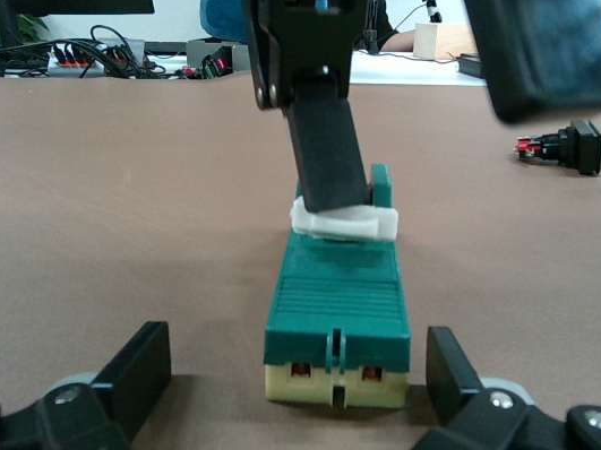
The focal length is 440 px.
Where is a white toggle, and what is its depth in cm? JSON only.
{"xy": [342, 222], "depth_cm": 16.6}
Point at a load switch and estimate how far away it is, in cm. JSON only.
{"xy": [337, 297], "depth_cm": 14.1}
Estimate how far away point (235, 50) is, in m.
0.84
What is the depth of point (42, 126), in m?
0.44
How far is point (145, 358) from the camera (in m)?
0.13
